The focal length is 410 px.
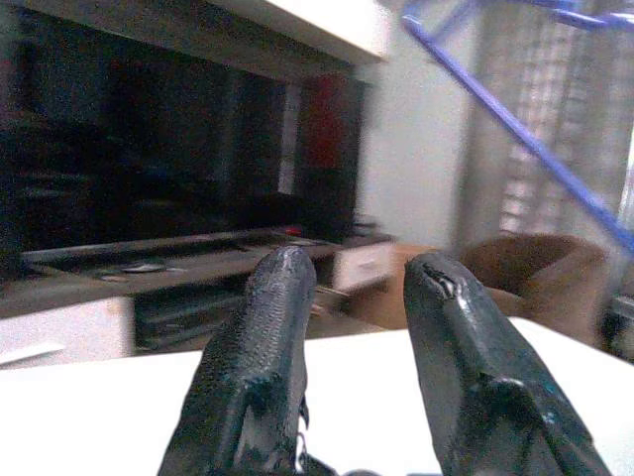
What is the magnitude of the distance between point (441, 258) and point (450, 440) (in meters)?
0.04

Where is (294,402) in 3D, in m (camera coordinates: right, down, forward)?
(-0.004, 0.027, 0.067)

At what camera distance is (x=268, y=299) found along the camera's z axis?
73 mm

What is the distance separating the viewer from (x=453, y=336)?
0.224 ft

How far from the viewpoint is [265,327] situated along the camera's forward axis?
0.218 ft

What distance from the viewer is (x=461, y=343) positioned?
66 mm

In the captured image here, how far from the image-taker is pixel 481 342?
2.56 inches

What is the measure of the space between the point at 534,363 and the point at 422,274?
0.03m

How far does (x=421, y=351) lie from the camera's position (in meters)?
0.09

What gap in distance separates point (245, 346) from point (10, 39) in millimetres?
1250

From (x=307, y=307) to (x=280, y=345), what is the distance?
0.02 metres

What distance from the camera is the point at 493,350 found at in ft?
0.21

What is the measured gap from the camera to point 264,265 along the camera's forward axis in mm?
86

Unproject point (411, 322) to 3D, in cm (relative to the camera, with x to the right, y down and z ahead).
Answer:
(2.0, 1.8, 9.1)

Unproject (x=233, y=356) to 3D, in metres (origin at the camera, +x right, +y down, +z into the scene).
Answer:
(-0.014, 0.018, 0.062)

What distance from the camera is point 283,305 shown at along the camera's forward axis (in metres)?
0.07
